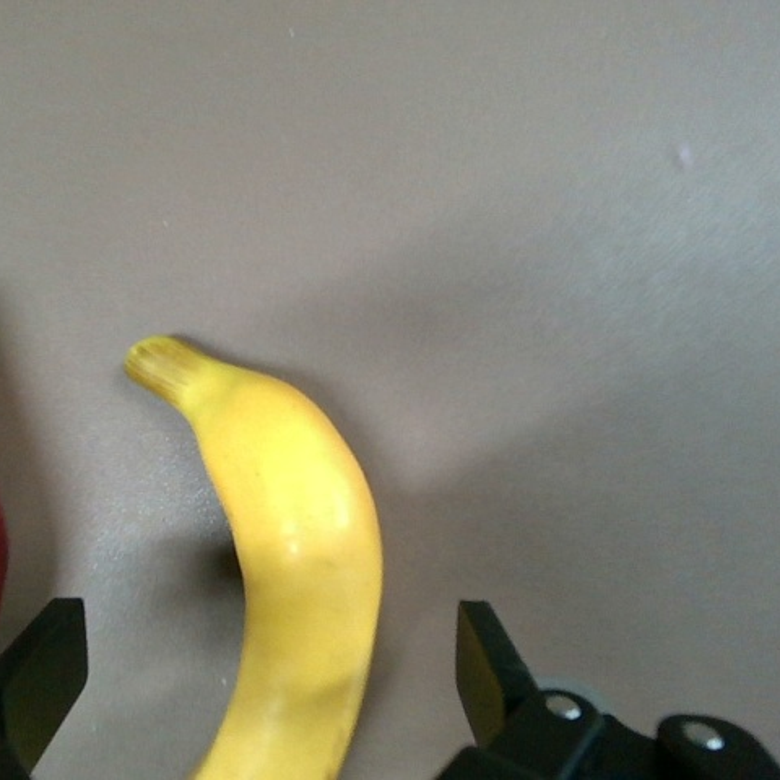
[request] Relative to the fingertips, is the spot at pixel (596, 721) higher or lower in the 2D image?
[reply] Lower
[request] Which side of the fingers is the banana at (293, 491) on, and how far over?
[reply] Right: 0.006 m
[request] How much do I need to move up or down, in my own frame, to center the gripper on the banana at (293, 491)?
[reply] Up: 0.039 m
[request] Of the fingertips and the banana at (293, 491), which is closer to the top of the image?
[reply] The banana at (293, 491)
